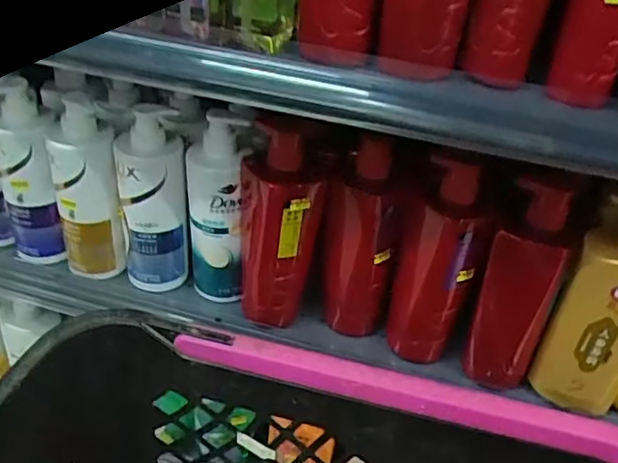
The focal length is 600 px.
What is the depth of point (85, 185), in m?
0.660
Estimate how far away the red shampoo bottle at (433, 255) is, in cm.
61.6
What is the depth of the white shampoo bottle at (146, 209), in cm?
68.5
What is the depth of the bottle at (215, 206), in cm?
66.8
